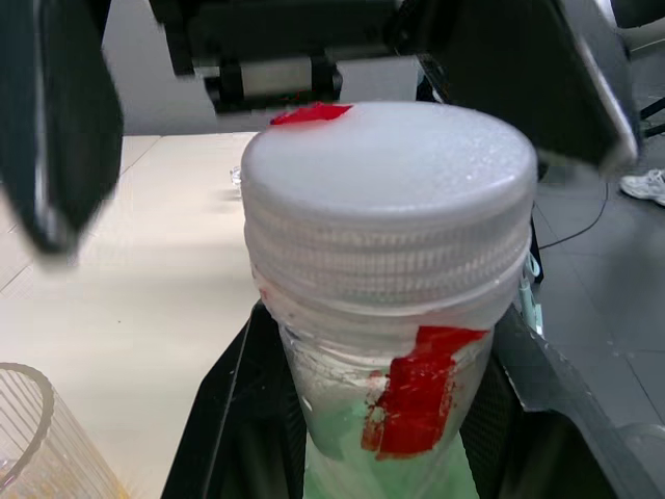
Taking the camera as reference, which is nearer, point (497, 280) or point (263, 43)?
point (497, 280)

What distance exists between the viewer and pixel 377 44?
0.103 m

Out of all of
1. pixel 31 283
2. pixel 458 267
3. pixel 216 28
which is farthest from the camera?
pixel 31 283

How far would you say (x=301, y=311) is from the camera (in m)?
0.054

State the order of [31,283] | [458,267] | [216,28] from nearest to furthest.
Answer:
[458,267] → [216,28] → [31,283]

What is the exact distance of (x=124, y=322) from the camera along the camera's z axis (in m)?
0.292

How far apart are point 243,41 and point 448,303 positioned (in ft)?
0.274

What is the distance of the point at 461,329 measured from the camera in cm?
5.3

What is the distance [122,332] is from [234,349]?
10.21 inches

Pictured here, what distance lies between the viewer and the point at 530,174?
0.054 metres

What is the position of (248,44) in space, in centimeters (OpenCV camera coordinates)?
(-2.0, -5.0, 10.0)

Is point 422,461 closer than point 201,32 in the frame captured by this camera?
Yes

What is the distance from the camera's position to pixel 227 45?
100mm

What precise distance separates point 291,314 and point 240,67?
0.247 feet

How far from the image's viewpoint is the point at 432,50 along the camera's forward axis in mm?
101

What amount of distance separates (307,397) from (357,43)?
0.280ft

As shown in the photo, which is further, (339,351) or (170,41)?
(170,41)

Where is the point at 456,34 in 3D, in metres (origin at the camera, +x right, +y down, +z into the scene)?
(0.028, -0.048, 0.090)

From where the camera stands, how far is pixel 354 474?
6.7cm

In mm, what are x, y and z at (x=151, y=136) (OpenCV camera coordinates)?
(-239, -149, 541)

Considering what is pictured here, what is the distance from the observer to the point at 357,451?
6.3cm

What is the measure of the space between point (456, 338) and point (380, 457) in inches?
0.92
